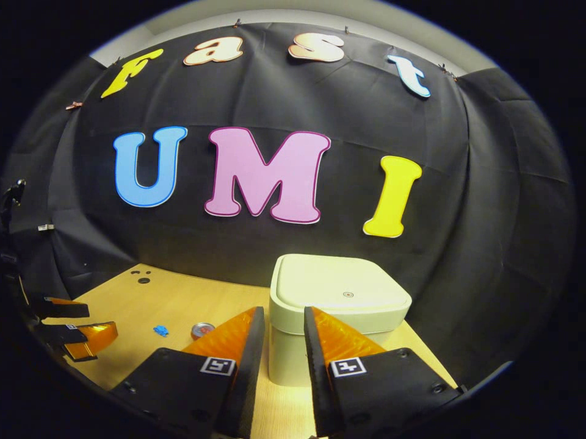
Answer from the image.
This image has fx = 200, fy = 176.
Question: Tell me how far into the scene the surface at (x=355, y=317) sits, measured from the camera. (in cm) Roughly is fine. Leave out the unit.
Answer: 19

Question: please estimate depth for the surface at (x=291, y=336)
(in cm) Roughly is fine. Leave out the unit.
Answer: 20

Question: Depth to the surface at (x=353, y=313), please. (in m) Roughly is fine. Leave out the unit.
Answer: 0.20

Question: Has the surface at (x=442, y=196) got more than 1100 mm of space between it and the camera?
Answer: nope

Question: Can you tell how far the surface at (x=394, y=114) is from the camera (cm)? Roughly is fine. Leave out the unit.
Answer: 49

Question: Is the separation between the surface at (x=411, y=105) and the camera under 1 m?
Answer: yep

